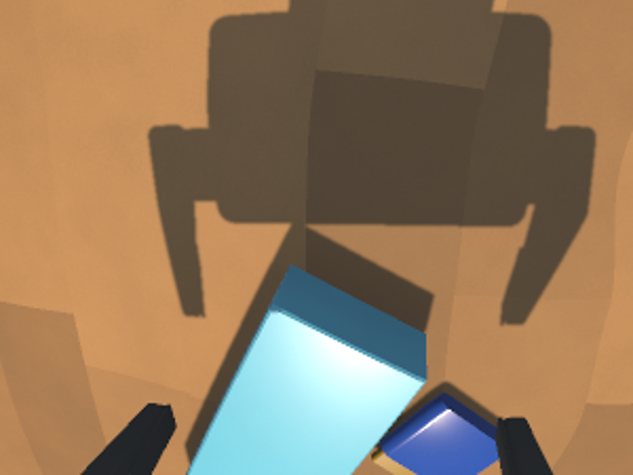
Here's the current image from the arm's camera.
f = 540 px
How far off is the box at (300, 412) from whoever took this picture in cm? A rough figure will do. Answer in a sentence.
The box at (300, 412) lies at roughly 16 cm from the camera.
i need the depth for the plug at (439, 446)
[cm] A rough figure will do. Answer in a sentence.
The plug at (439, 446) appears at a camera distance of 18 cm.
Taking pixel (389, 28) as the reference, how far behind it is pixel (83, 123) in depth in cm? A rough figure will do. Answer in a sentence.
Seen from the camera, pixel (83, 123) lies further off than pixel (389, 28) by about 3 cm.
Calculate the distance from pixel (456, 351) to pixel (20, 131). [cm] A rough figure will do. Answer in a sentence.
The vector from pixel (456, 351) to pixel (20, 131) has a length of 17 cm.
Which is nearest the camera out of pixel (214, 376) and pixel (412, 283)? Answer in a sentence.
Measured from the camera, the closer of pixel (214, 376) and pixel (412, 283) is pixel (412, 283).
Let me know the depth of pixel (456, 351). [cm] A rough figure will do. Answer in a sentence.
Looking through the camera, pixel (456, 351) is about 17 cm away.
please estimate depth for pixel (266, 163)
[cm] A rough figure will do. Answer in a sentence.
The depth of pixel (266, 163) is 16 cm.
